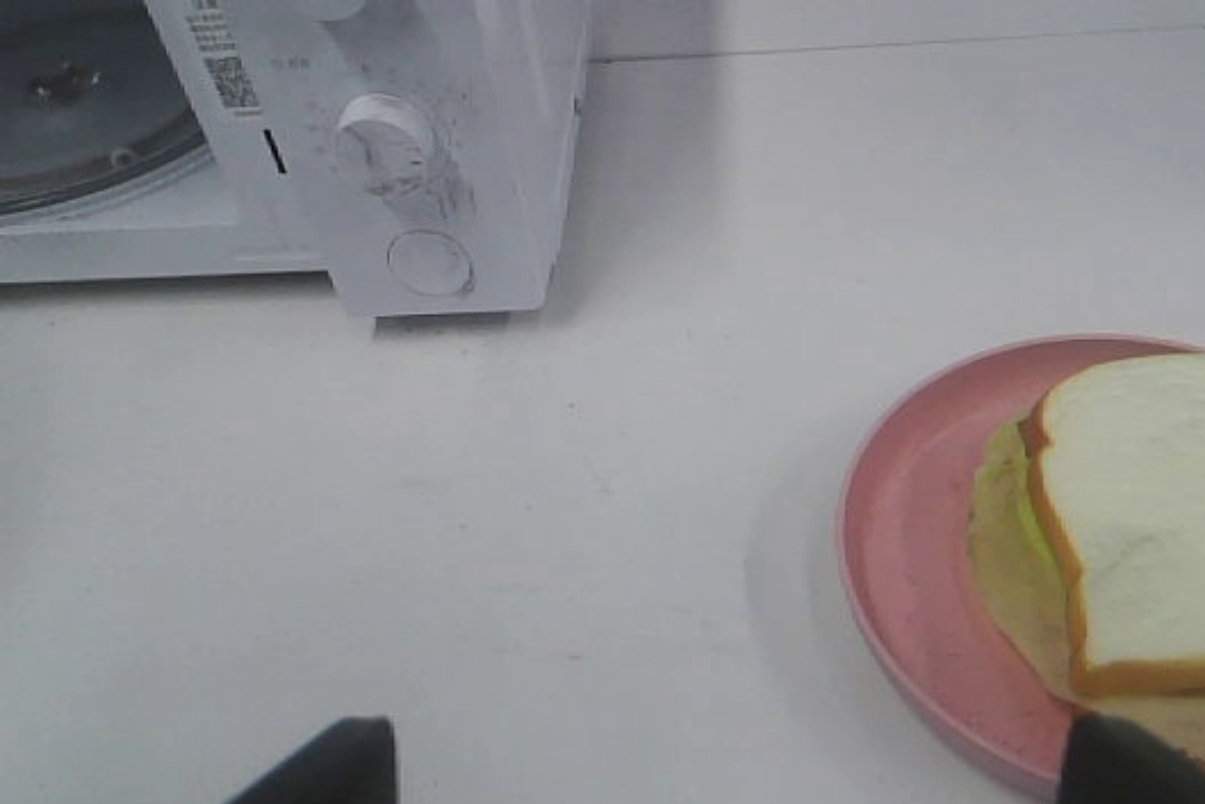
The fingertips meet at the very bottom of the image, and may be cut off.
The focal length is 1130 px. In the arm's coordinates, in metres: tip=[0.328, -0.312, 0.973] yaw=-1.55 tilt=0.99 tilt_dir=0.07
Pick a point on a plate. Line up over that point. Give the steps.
Plate: at (928, 627)
Spot straight below the gripper: below the picture
Gap right in the picture ≈ 0.061 m
Gap up in the picture ≈ 0.159 m
Picture right, in the arm's axes = (cos(yaw), sin(yaw)) = (cos(-1.55), sin(-1.55)) = (0.021, -1.000)
Picture up, in the arm's axes = (-sin(yaw), cos(yaw)) = (1.000, 0.021)
Move = gap right * picture right + gap up * picture up = 0.061 * (0.021, -1.000) + 0.159 * (1.000, 0.021) = (0.160, -0.058) m
Target = tip + move = (0.328, -0.312) + (0.160, -0.058) = (0.488, -0.370) m
Distance to move = sqrt(0.160^2 + (-0.058)^2) = 0.170 m
Lined up before moving (within 0.02 m)? 0.170 >= 0.02, so no
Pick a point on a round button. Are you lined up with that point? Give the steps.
Round button: at (427, 260)
Spot straight below the gripper: below the picture
Gap right in the picture ≈ -0.140 m
Gap up in the picture ≈ 0.333 m
Picture right, in the arm's axes = (cos(yaw), sin(yaw)) = (cos(-1.55), sin(-1.55)) = (0.021, -1.000)
Picture up, in the arm's axes = (-sin(yaw), cos(yaw)) = (1.000, 0.021)
Move = gap right * picture right + gap up * picture up = -0.140 * (0.021, -1.000) + 0.333 * (1.000, 0.021) = (0.330, 0.147) m
Target = tip + move = (0.328, -0.312) + (0.330, 0.147) = (0.658, -0.165) m
Distance to move = sqrt(0.330^2 + 0.147^2) = 0.361 m
Lined up (within 0.02 m)? 0.361 >= 0.02, so no
